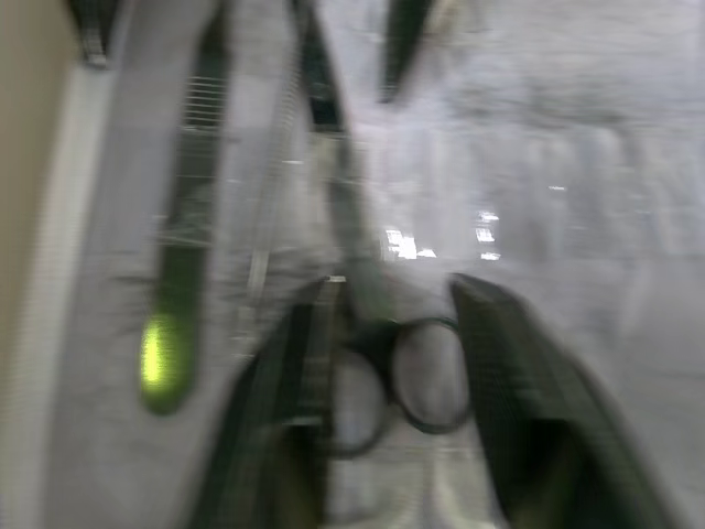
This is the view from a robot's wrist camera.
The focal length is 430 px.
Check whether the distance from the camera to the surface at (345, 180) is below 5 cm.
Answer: No.
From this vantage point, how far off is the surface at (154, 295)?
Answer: 10.3 cm.
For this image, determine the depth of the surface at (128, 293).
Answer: It's about 10.7 cm away.
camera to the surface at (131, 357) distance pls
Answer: About 10.2 cm.
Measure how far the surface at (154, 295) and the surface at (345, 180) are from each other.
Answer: The distance is about 5.5 cm.
